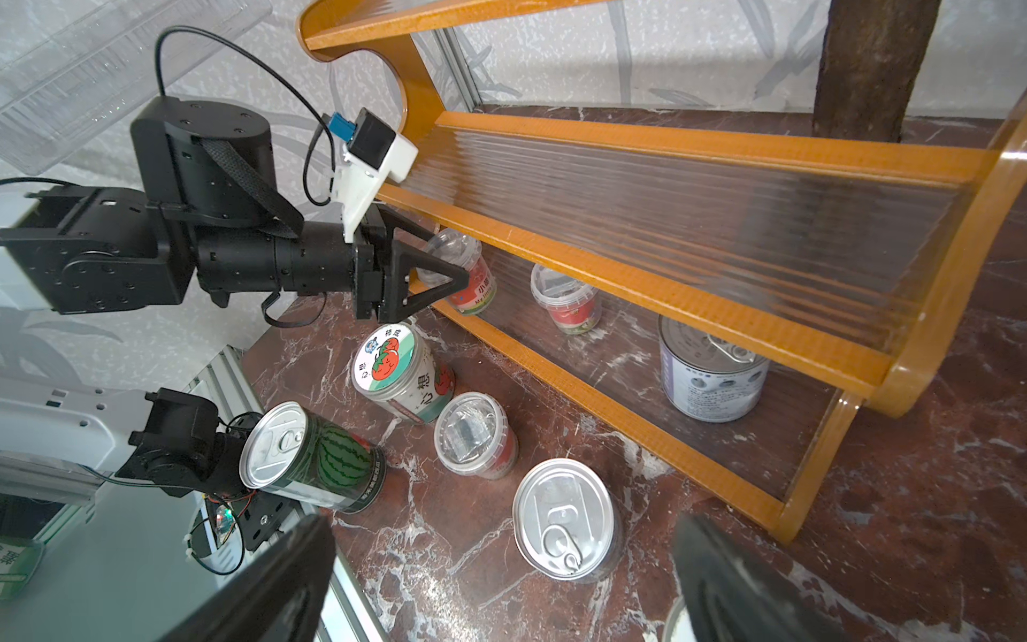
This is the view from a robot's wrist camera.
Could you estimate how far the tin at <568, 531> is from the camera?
25.8 centimetres.

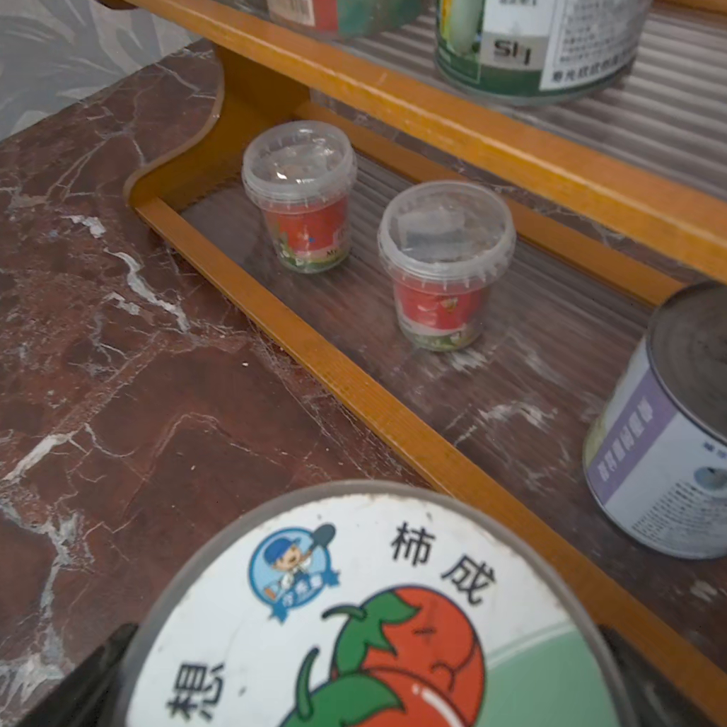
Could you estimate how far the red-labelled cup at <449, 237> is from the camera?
24.9 centimetres.

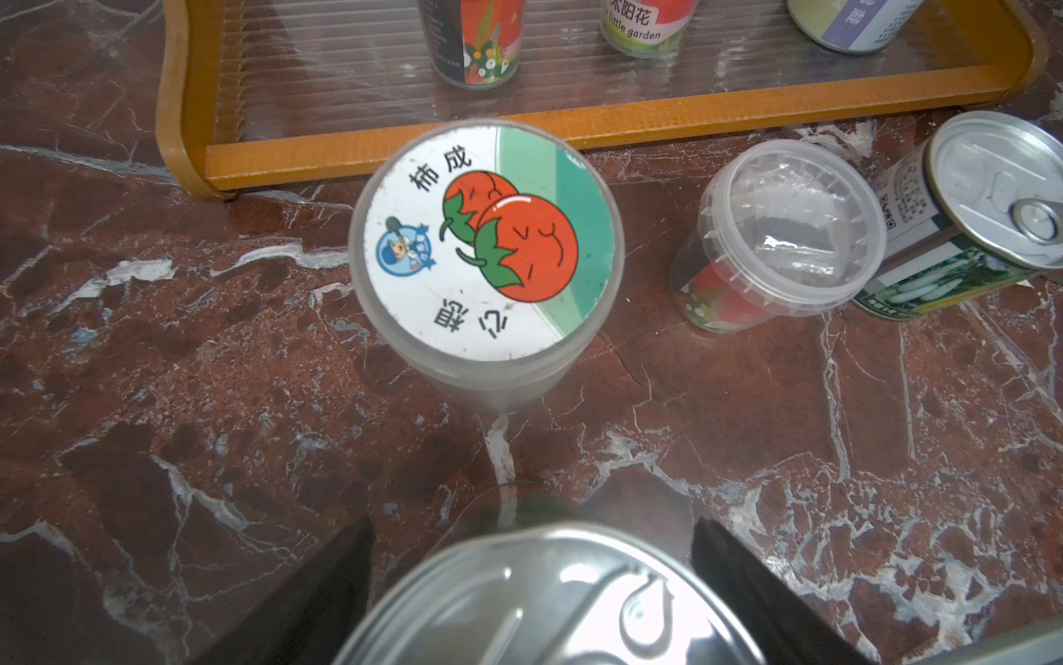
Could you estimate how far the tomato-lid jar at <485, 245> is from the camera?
11.1 centimetres.

